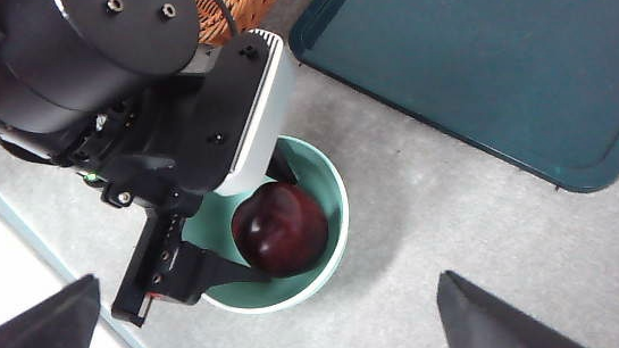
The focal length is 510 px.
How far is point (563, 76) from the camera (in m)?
0.35
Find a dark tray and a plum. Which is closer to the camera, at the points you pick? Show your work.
Dark tray: pixel (465, 42), depth ≈ 38.6 cm
Plum: pixel (281, 229), depth ≈ 31.7 cm
Depths: 31.7 < 38.6
Closer: plum
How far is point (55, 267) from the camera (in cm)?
44.9
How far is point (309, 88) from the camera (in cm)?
42.2
